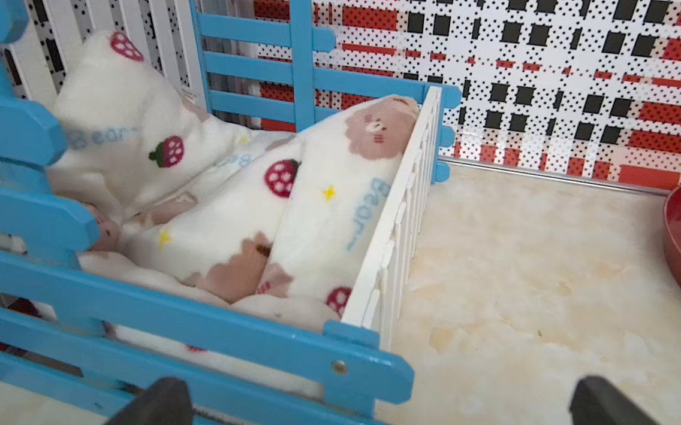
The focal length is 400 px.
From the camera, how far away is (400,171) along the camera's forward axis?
243 millimetres

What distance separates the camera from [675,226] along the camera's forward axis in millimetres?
353

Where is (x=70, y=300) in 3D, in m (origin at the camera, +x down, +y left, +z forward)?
(0.033, 0.113, 0.185)

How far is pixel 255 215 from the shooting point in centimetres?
27.6

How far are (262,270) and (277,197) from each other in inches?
1.82

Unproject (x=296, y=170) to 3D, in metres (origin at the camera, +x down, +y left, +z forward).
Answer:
(-0.030, 0.030, 0.291)

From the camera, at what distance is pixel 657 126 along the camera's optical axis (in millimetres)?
433

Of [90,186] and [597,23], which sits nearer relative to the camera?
[90,186]

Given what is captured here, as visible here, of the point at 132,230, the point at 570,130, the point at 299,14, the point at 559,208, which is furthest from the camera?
the point at 570,130

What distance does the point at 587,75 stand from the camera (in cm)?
42.6

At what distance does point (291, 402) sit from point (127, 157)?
22.3cm

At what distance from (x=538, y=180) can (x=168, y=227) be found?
370mm

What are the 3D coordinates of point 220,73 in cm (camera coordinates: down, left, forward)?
(-14.2, 12.6, 43.2)

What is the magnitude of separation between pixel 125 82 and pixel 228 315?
22.1 cm

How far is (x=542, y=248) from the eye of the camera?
34.2 cm

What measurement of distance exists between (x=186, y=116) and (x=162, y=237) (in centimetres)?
13.0

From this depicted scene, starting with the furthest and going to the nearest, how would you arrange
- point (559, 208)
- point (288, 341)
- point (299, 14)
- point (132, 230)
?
point (559, 208), point (299, 14), point (132, 230), point (288, 341)

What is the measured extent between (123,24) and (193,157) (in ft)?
0.377

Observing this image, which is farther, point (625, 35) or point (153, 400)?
point (625, 35)

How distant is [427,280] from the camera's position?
31.3 centimetres

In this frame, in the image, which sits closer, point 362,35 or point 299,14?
point 299,14

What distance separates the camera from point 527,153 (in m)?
0.494

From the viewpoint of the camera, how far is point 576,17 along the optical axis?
39.7 centimetres
